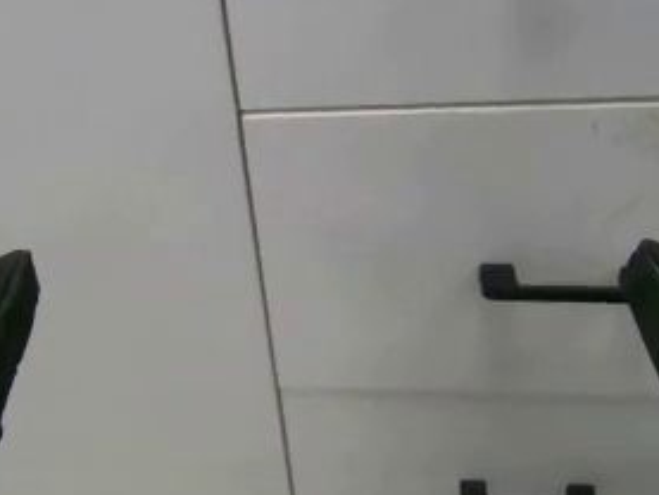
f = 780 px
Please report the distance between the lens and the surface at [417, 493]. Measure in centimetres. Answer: Looks like 59.0 centimetres.
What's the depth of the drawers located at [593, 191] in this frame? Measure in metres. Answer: Maybe 0.429 metres.
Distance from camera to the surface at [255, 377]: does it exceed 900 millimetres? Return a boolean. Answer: False
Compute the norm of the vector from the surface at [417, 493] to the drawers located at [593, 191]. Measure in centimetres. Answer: About 28.1 centimetres apart.
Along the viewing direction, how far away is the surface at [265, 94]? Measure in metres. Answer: The depth is 0.406 metres.
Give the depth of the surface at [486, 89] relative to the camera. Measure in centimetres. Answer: The camera is 39.8 centimetres from the surface at [486, 89].
